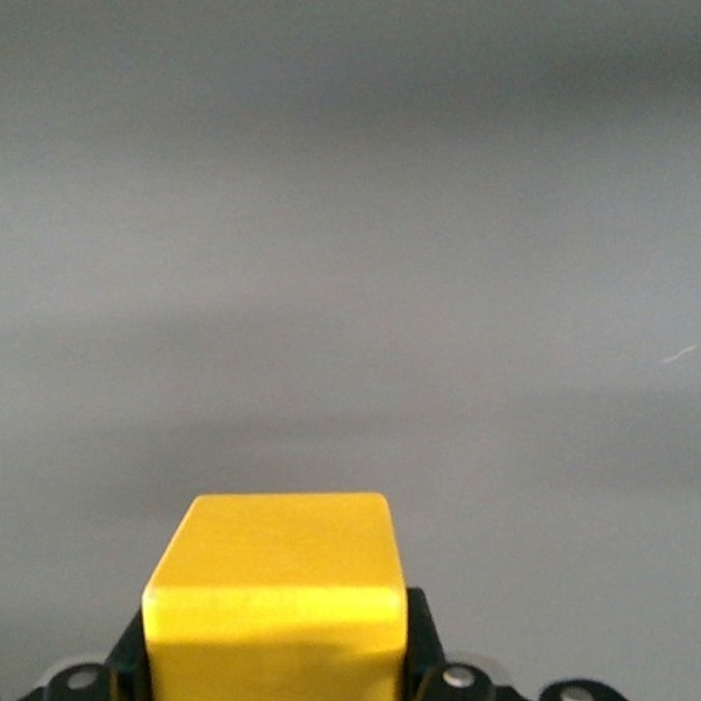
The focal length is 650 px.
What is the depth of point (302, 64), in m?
0.309
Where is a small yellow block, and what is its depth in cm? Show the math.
Pixel: (275, 600)
Opposite edges: (149, 646), (405, 646)
Size in pixels = 405 - 149 = 256 px
Actual size: about 5.0 cm
Distance = focal length * actual size / size in pixels = 650 * 5.0 / 256 = 12.7 cm
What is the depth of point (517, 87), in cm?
29.9
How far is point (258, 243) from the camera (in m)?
0.340
